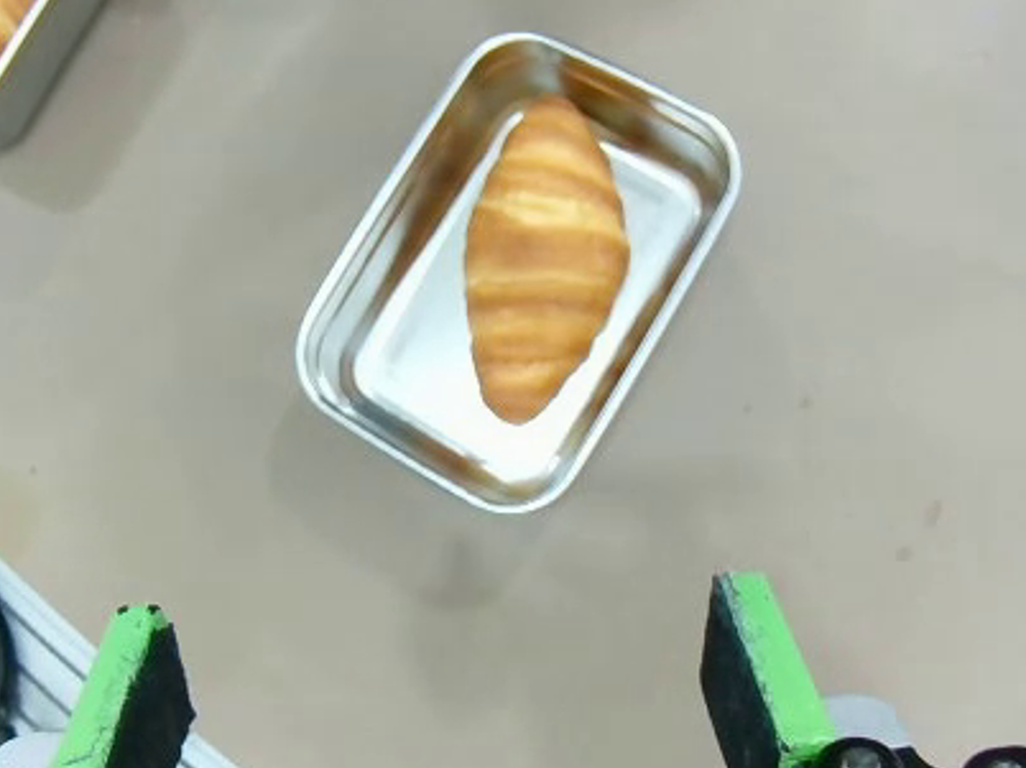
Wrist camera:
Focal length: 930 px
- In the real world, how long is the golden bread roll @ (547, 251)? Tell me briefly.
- Around 0.137 m, longest side.
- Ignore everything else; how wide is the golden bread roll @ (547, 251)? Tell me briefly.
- Somewhere near 0.068 m.
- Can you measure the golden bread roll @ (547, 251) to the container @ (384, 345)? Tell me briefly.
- They're about 0.097 m apart.
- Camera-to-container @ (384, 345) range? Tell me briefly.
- The camera is 0.429 m from the container @ (384, 345).
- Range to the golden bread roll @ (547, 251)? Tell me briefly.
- Depth: 0.372 m.
